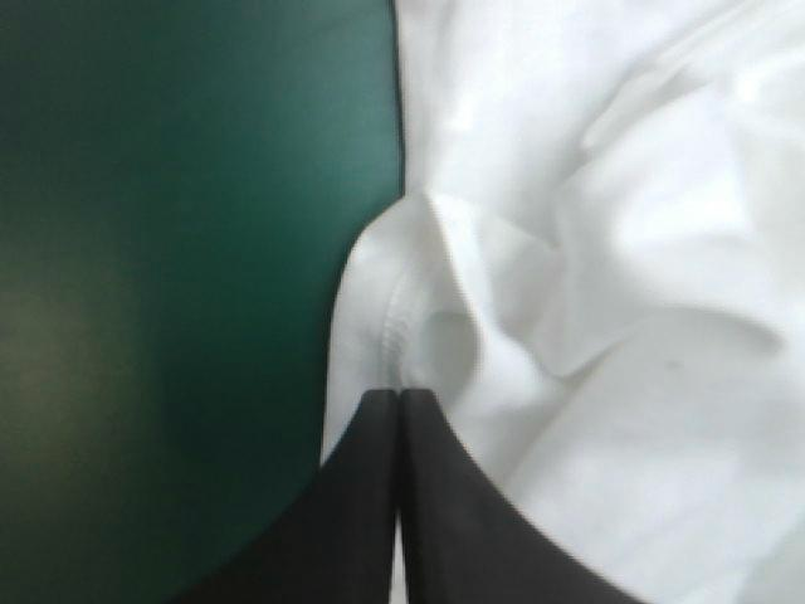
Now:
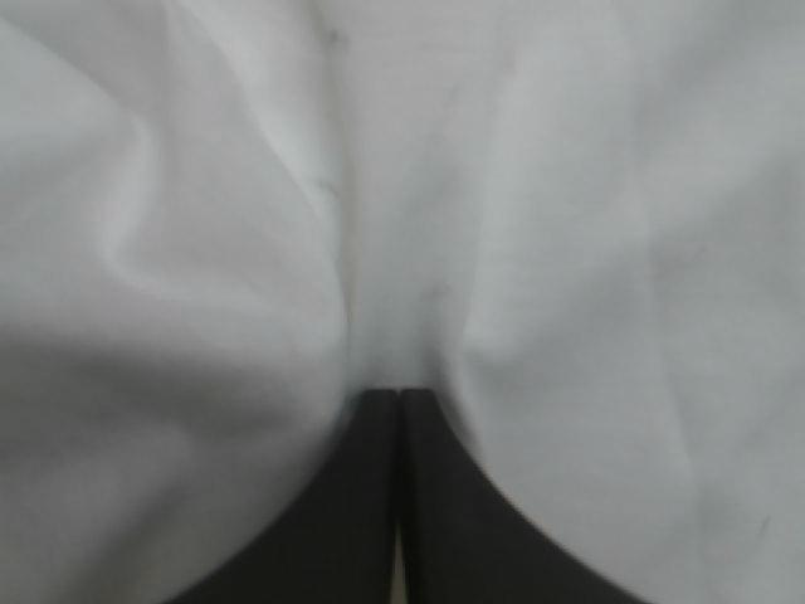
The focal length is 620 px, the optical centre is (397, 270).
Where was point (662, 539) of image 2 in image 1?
out of view
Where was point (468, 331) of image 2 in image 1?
out of view
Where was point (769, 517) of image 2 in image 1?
out of view
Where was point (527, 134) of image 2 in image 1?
out of view
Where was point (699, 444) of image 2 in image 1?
out of view
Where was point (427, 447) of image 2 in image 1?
on the gripper
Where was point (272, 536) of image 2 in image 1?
on the gripper
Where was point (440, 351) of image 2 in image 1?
out of view
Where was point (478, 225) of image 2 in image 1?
out of view
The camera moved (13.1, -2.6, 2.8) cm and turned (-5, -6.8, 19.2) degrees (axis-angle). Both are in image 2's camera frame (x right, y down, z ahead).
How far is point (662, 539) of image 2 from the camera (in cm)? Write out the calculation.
Same point in image 1: out of view, so can't triangulate
Estimated depth ≈ 13.6 cm
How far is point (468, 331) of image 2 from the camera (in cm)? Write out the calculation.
Same point in image 1: out of view, so can't triangulate
Estimated depth ≈ 12.3 cm
